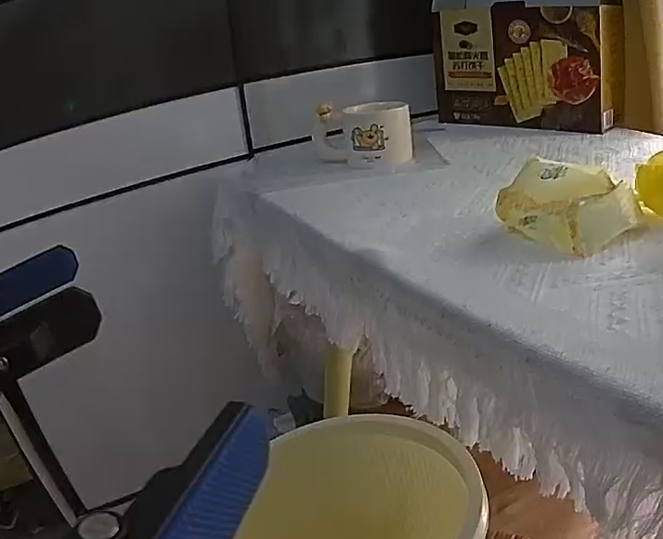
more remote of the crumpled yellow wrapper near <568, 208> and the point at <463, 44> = point at <463, 44>
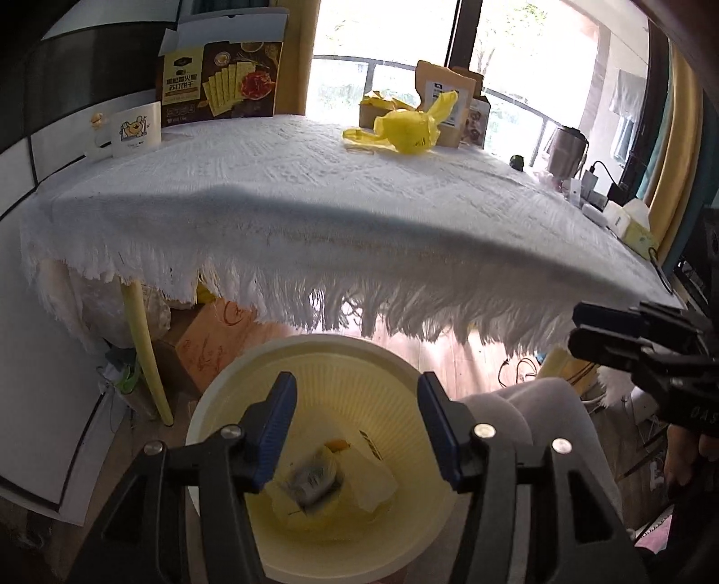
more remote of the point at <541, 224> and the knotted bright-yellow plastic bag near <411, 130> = knotted bright-yellow plastic bag near <411, 130>
